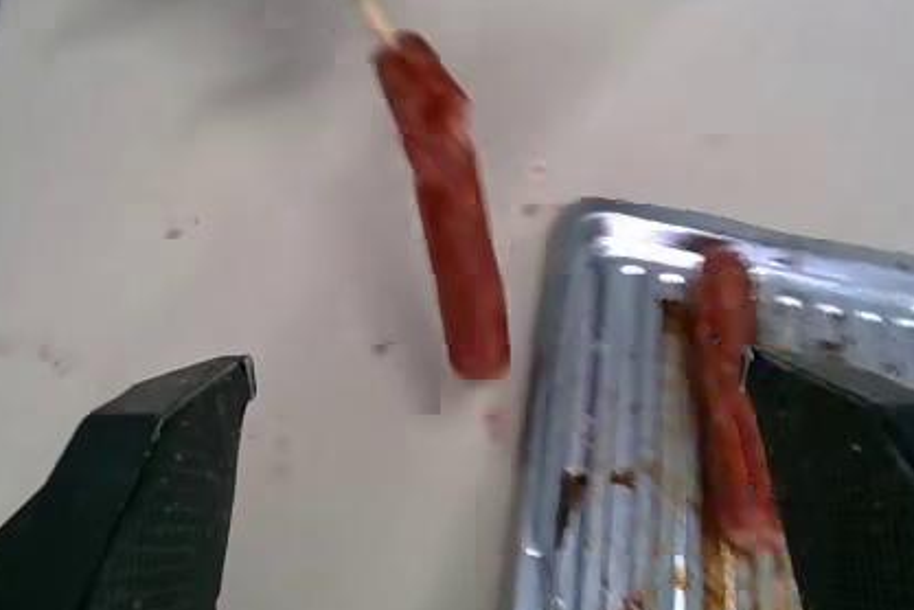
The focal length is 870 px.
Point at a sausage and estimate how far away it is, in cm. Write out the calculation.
Pixel: (428, 106)
Endpoints: (408, 30), (495, 377)
Size in the image = √((495 - 408)² + (377 - 30)²) = 358 px
True size ≈ 9.7 cm
Depth = focal length · true size / size in the image = 870 · 9.7 / 358 = 23.6 cm
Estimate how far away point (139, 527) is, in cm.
6.6
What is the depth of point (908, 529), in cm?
6.7
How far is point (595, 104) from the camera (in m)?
0.33
